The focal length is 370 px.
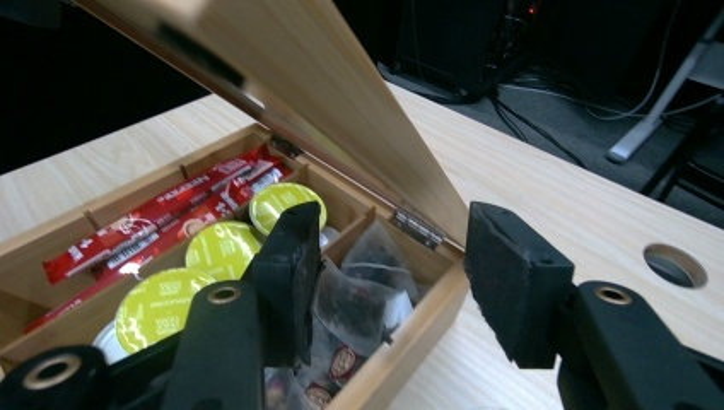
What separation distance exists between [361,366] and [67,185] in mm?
363

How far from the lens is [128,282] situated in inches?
8.53

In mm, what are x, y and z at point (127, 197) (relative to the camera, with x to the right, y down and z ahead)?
(-167, -5, 264)

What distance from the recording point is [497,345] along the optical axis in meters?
0.273

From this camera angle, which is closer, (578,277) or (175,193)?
(175,193)

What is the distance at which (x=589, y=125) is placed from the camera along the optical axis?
1706 mm

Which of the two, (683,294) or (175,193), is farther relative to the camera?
(683,294)

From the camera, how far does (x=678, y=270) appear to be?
332 mm

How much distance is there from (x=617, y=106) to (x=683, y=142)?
3.493 feet

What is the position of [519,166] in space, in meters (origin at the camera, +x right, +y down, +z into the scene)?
(0.184, -0.044, 0.429)

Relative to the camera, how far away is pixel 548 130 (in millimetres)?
1660

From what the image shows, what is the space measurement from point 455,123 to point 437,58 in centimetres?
132.3

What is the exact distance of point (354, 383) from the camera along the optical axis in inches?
7.00

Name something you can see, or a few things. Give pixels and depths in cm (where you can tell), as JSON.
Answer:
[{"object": "lid", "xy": [325, 94]}, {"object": "tea bags", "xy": [359, 289], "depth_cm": 22.1}]

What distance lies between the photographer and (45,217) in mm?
342

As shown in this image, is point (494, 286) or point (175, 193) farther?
point (175, 193)

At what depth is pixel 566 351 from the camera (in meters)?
0.068

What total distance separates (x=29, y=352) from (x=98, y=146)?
0.983 feet
